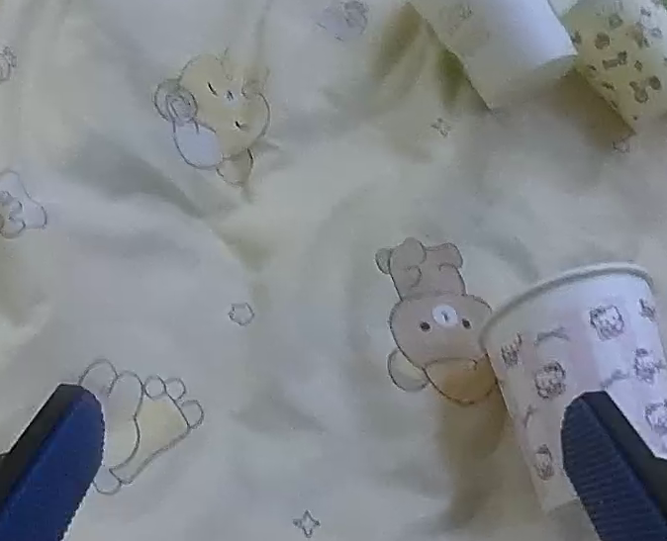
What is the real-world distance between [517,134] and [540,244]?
6.1cm

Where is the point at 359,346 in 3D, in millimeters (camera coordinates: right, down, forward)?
(10, 29, 234)

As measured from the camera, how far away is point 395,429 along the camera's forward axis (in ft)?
0.721

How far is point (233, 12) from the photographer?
0.924 feet

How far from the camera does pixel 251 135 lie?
27.3cm

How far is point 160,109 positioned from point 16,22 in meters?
0.082

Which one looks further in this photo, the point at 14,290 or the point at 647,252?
the point at 647,252

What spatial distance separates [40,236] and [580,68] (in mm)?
269

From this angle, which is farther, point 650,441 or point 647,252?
point 647,252

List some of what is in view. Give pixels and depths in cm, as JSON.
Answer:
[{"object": "quilt", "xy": [288, 209], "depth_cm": 26.1}, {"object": "kitty-print cup", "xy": [590, 377], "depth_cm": 17.7}]

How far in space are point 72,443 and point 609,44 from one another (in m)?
0.286

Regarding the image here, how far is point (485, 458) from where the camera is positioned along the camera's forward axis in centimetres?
21.7

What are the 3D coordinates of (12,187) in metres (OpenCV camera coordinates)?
(-0.118, -0.029, 0.200)

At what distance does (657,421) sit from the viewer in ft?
0.550

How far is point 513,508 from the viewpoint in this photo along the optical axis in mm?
207

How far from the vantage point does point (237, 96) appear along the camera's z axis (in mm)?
273

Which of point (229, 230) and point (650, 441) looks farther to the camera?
point (229, 230)

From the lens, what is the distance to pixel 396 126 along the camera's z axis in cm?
28.3
